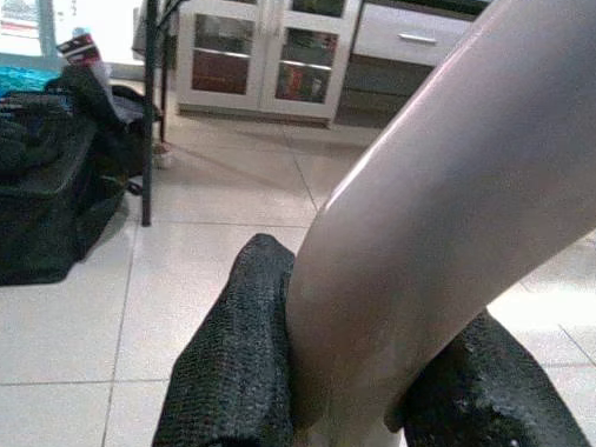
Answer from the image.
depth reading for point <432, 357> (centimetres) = 6.3
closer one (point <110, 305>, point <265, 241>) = point <265, 241>
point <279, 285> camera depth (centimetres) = 6.8
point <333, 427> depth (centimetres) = 7.1
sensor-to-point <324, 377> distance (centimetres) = 6.5
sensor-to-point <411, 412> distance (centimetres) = 6.8
